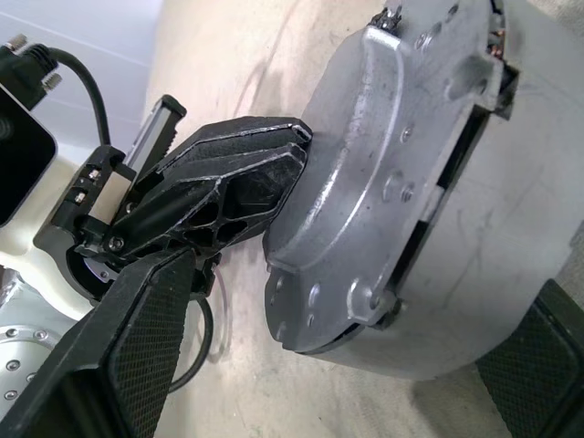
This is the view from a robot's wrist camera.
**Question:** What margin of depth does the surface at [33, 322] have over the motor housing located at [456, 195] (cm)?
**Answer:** 12.4 centimeters

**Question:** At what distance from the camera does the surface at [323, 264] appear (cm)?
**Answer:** 7.9 centimeters

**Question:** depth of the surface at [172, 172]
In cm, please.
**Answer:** 11.1 centimeters

